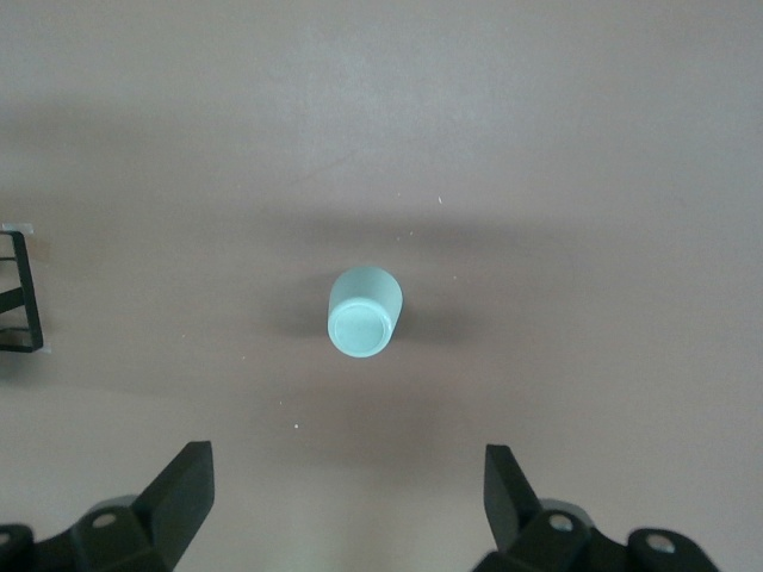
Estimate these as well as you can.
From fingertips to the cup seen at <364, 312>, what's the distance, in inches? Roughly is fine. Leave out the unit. 9
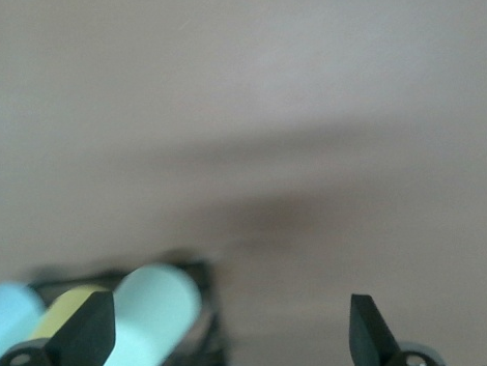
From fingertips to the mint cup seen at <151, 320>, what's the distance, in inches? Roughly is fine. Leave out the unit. 7
